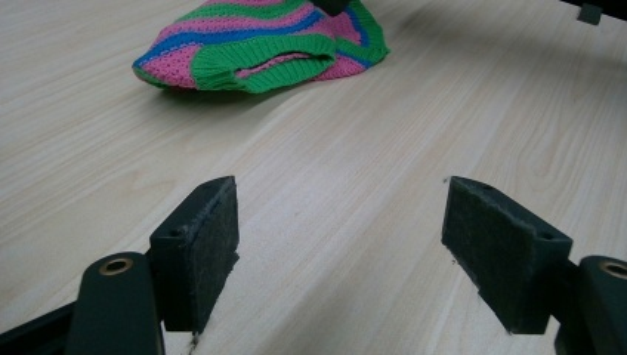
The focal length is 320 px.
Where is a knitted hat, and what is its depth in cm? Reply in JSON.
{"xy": [253, 46], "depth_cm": 23.0}
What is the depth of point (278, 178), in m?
0.187
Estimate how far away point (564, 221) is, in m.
0.183
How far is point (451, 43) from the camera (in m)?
0.294
